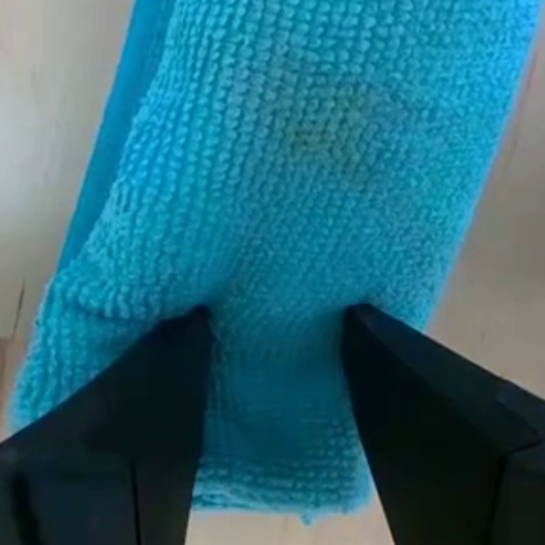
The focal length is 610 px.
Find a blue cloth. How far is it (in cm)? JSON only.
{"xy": [334, 16], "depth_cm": 9.4}
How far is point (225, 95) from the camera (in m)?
0.094
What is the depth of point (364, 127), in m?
0.099
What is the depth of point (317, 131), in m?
0.098
